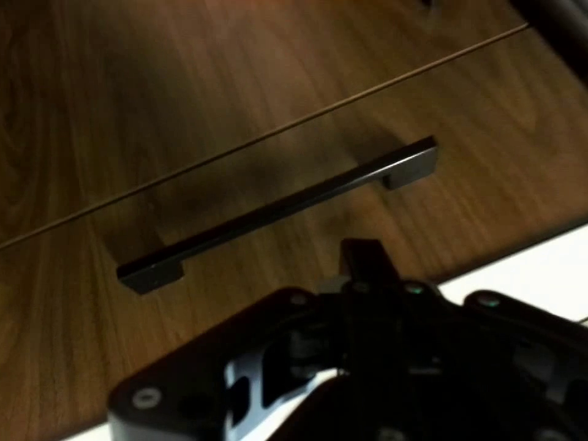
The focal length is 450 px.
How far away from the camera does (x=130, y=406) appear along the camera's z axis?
8.2 centimetres

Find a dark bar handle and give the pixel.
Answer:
(281, 211)

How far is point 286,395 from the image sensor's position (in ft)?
0.391

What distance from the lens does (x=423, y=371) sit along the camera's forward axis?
0.101m

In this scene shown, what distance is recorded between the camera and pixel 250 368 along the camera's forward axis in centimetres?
10.2

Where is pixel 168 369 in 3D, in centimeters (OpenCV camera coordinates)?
(-2.7, 3.1, 9.4)

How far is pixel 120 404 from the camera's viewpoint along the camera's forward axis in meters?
0.083

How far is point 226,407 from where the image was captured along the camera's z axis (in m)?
0.090

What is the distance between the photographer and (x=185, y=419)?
0.280ft

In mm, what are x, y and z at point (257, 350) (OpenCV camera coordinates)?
(-8, 30, 103)

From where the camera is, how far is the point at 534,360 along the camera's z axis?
0.361 ft
